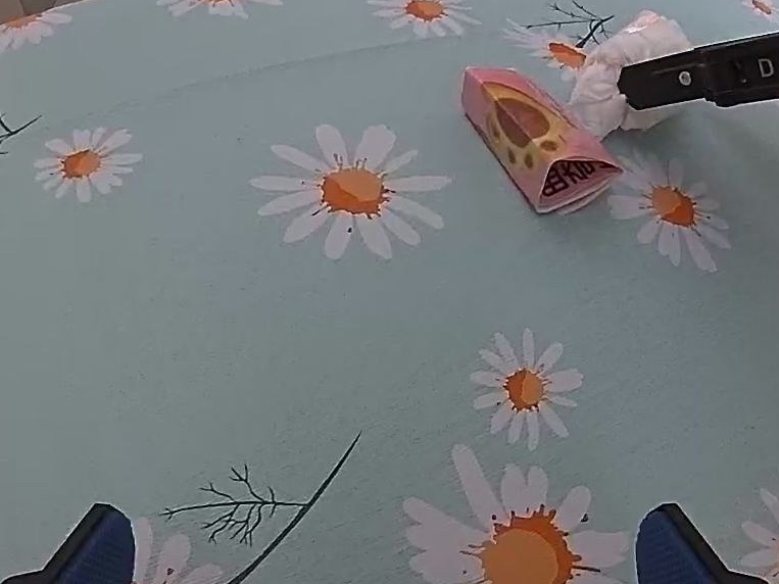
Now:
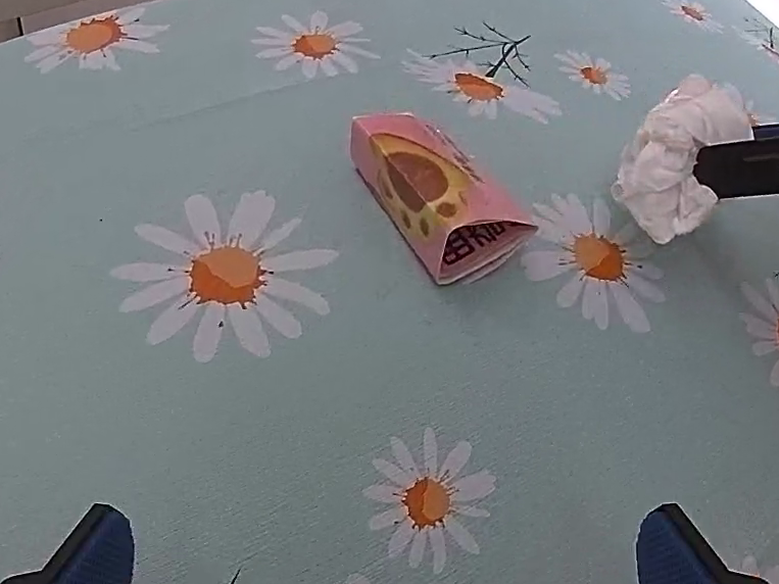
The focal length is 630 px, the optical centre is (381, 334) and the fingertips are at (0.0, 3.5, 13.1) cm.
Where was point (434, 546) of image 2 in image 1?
[529, 427]
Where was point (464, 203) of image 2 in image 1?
[563, 142]
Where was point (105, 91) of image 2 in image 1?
[235, 35]
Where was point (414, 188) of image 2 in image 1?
[520, 127]
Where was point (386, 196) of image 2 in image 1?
[493, 136]
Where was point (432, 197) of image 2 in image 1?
[536, 135]
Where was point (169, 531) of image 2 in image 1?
[297, 399]
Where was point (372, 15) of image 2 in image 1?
out of view
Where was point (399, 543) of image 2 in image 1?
[500, 421]
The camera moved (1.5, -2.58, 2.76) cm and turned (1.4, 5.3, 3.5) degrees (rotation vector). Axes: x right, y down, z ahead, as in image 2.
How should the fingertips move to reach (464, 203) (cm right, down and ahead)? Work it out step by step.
Match in image 1: (563, 142)
Lens distortion: too large to triangulate
Depth ≈ 18.3 cm
Right of the camera = (x - centre x) × depth / focal length = (464 - 381) × 18.3 / 630 = 2.4 cm
Down from the camera = (y - centre y) × depth / focal length = (203 - 334) × 18.3 / 630 = -3.8 cm
From the fingertips = (right, down, depth) - fingertips = (2.4, -3.8, 18.3) - (0.0, 3.5, 13.1) = (2.4, -7.3, 5.2) cm
Would closing now pinch that exact spot? no
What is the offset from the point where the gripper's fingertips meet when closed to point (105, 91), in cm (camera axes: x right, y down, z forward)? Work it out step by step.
Match in image 1: (235, 35)
Lens distortion: too large to triangulate
Depth ≈ 22.6 cm
Right of the camera ≈ -11.3 cm
Down from the camera ≈ -10.0 cm
From the fingertips = (right, down, depth) - fingertips = (-11.3, -10.0, 22.6) - (0.0, 3.5, 13.1) = (-11.3, -13.5, 9.5) cm
Would closing now pinch that exact spot? no
